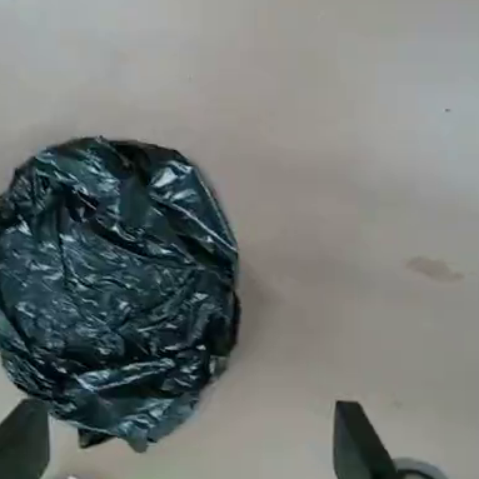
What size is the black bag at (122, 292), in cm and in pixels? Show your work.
Physical size ~ 33.0 cm
Edge pixels: (2, 195), (221, 372)
Apparent size = sqrt((221 - 2)**2 + (372 - 195)**2) = 282 px
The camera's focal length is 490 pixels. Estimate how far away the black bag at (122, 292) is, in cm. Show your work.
Distance = focal length * physical size / apparent size = 490 * 33.0 / 282 = 57.3 cm
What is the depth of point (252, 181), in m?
0.574
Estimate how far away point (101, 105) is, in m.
0.542
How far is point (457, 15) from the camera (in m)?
0.517
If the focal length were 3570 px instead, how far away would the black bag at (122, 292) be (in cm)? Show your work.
Distance = focal length * physical size / apparent size = 3570 * 33.0 / 282 = 417.8 cm
